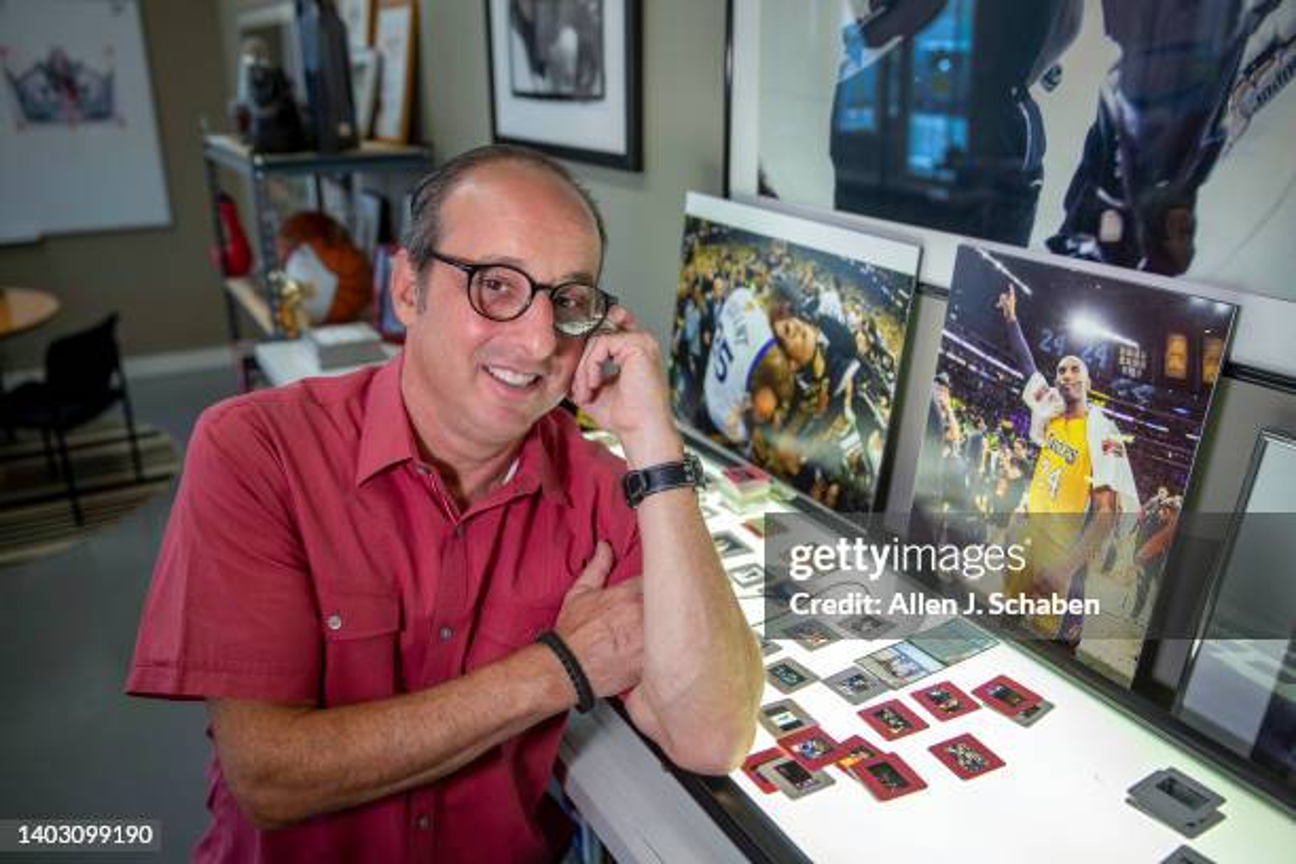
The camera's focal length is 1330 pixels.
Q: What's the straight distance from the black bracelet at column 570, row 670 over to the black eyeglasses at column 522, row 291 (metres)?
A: ~0.286 metres
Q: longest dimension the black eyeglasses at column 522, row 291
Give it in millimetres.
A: ~137 millimetres
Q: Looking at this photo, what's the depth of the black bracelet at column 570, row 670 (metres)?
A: ~0.995 metres
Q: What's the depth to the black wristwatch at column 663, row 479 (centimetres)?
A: ~99.3 centimetres
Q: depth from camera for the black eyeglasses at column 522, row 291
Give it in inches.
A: ~39.0 inches
